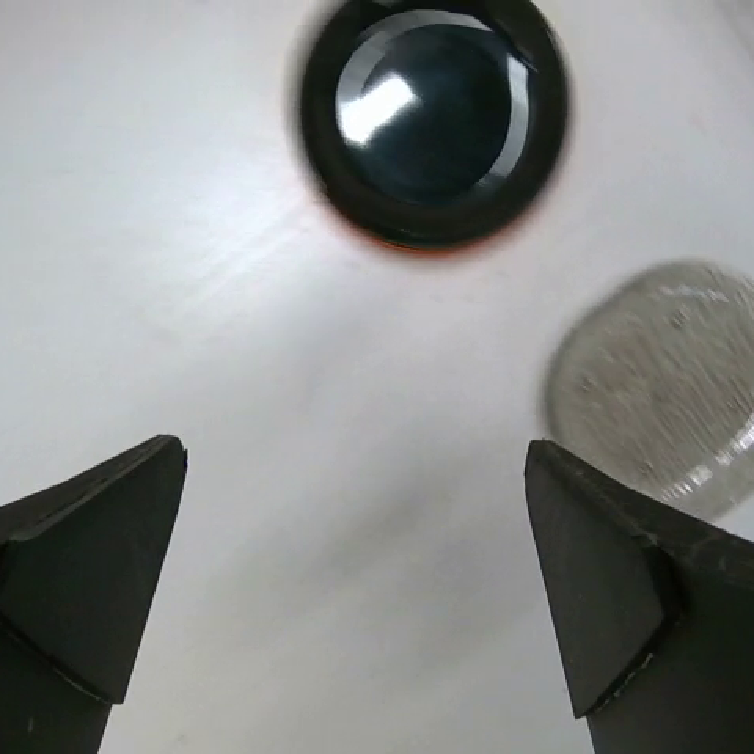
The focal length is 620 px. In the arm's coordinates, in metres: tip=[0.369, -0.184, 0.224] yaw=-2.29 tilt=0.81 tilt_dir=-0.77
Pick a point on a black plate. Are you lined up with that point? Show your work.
Black plate: pixel (435, 102)
Where the gripper would land if it went straight down: (351, 383)
Offset right in the image ≈ 0.048 m
Offset up in the image ≈ 0.153 m
Image right, in the arm's axes = (cos(yaw), sin(yaw)) = (cos(-2.29), sin(-2.29)) = (-0.659, -0.752)
Image up, in the arm's axes = (-sin(yaw), cos(yaw)) = (0.752, -0.659)
Move = offset right * image right + offset up * image up = 0.048 * (-0.659, -0.752) + 0.153 * (0.752, -0.659) = (0.083, -0.137) m
Target = tip + move = (0.369, -0.184) + (0.083, -0.137) = (0.452, -0.321) m
Distance to move = sqrt(0.083^2 + (-0.137)^2) = 0.160 m
Lined up (within 0.02 m)? 0.160 >= 0.02, so no
